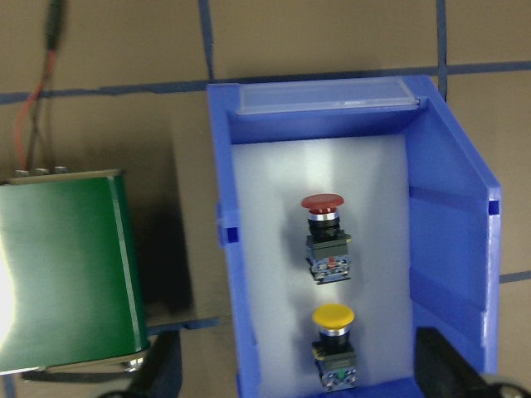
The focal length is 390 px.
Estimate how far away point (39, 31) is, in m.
0.343
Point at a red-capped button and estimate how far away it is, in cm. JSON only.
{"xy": [323, 203], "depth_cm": 33.7}
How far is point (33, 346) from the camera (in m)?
0.310
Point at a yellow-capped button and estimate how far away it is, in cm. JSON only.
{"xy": [333, 317], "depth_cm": 36.3}
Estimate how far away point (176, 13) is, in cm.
35.8
